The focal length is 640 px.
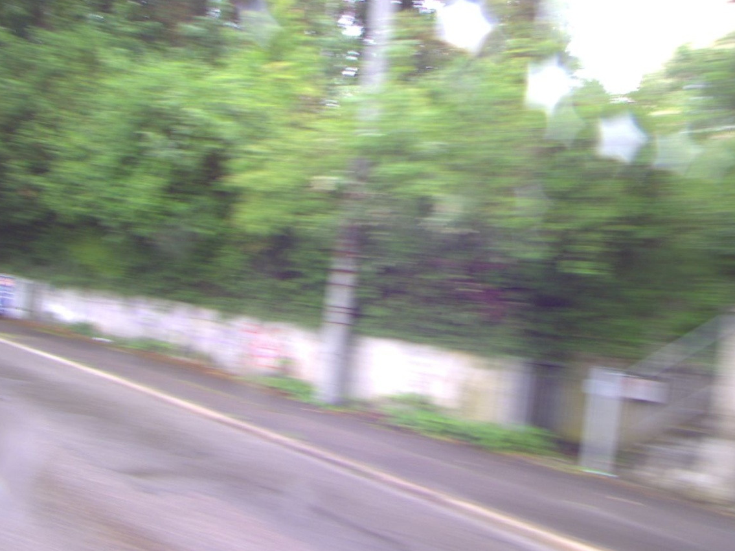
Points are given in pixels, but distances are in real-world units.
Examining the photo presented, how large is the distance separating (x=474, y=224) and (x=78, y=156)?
384 inches

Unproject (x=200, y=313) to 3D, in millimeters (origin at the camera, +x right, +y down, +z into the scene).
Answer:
(-3425, 753, 13279)

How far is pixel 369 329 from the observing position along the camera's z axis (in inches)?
393

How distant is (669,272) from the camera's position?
8.18 metres

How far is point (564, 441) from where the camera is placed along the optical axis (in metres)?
8.78

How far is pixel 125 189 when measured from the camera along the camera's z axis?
505 inches

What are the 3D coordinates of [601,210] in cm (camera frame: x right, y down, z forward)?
(257, -68, 697)

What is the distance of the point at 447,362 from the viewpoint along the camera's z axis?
29.1 ft

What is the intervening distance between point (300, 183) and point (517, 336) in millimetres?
4425

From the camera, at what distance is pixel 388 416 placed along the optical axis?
29.7ft

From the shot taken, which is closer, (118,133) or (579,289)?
(579,289)

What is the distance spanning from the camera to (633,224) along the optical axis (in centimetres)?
764

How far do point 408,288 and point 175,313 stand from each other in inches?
256

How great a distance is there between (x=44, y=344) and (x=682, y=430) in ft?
38.1

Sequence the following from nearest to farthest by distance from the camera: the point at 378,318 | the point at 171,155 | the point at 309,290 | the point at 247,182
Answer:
the point at 378,318 < the point at 247,182 < the point at 309,290 < the point at 171,155

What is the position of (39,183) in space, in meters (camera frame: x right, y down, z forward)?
(-7.11, -1.89, 14.40)

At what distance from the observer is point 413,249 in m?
9.12

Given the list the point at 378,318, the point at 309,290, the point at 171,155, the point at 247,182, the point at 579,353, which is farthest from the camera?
the point at 171,155

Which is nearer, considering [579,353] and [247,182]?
[579,353]

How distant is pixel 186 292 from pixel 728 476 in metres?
10.5

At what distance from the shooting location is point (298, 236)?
10.8 metres

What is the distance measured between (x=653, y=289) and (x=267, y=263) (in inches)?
270

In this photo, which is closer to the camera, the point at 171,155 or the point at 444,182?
the point at 444,182
